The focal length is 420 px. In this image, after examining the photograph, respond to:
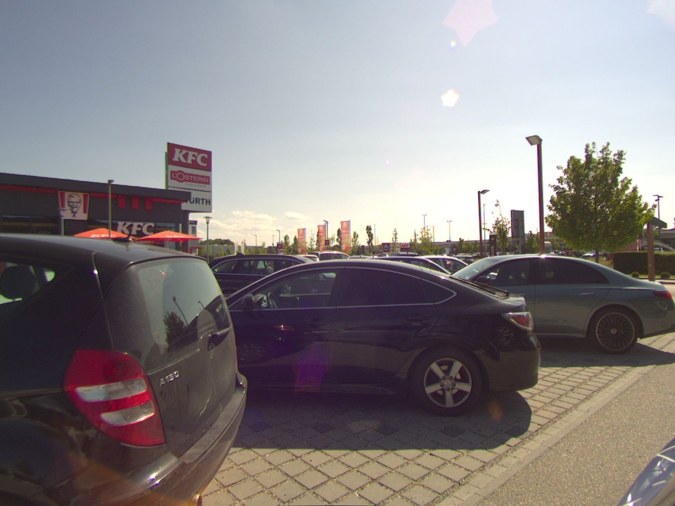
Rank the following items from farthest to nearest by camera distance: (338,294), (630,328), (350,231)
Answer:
(350,231), (630,328), (338,294)

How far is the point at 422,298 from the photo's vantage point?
429 cm

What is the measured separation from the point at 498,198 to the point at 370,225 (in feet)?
101

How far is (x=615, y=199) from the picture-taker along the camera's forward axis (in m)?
14.7

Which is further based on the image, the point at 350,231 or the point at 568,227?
the point at 350,231

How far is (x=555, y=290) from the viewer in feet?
21.2

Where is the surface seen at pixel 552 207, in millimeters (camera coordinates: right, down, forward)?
(7936, -1621, 15541)

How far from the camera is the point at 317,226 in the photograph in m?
64.9

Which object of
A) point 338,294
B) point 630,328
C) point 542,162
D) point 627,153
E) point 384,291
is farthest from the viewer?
point 542,162

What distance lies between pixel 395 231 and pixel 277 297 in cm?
4364

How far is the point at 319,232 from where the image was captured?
213ft

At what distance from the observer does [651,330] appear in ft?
20.7

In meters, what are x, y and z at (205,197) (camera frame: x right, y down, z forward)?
(-22.87, -9.21, 72.05)

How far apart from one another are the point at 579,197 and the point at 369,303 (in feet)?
39.6

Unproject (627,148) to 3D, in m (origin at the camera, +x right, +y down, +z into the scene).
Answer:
(9.81, -3.42, 14.24)

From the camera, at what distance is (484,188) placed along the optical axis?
102 feet

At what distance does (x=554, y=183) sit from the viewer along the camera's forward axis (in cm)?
1569

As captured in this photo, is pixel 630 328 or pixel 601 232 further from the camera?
pixel 601 232

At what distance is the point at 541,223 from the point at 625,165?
3445 mm

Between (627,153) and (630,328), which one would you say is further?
(627,153)

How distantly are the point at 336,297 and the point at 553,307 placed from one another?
4000mm

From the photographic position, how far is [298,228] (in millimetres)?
71072

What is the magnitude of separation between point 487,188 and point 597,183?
16093 millimetres
